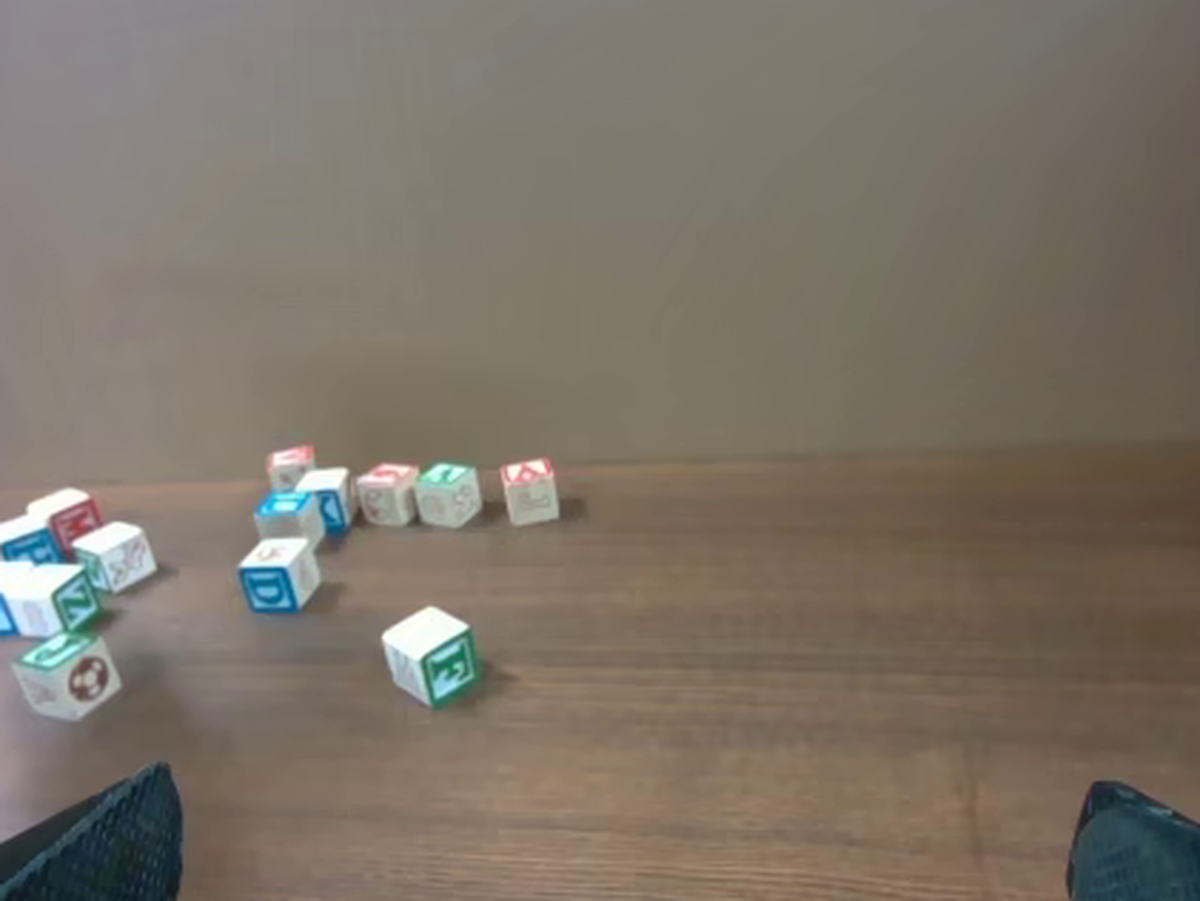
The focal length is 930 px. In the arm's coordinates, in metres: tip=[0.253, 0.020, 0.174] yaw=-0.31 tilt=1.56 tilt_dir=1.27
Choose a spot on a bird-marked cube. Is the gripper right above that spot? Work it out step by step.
Bird-marked cube: at (277, 571)
Spot straight below the gripper: below the picture
Gap right in the picture ~ -0.211 m
Gap up in the picture ~ 0.361 m
Picture right, in the arm's axes = (cos(yaw), sin(yaw)) = (cos(-0.31), sin(-0.31)) = (0.952, -0.305)
Picture up, in the arm's axes = (-sin(yaw), cos(yaw)) = (0.305, 0.952)
Move = gap right * picture right + gap up * picture up = -0.211 * (0.952, -0.305) + 0.361 * (0.305, 0.952) = (-0.091, 0.408) m
New position = tip + move = (0.253, 0.020) + (-0.091, 0.408) = (0.162, 0.428) m
Distance to move = sqrt((-0.091)**2 + 0.408**2) = 0.418 m
Lined up (within 0.02 m)? 0.418 >= 0.02, so no
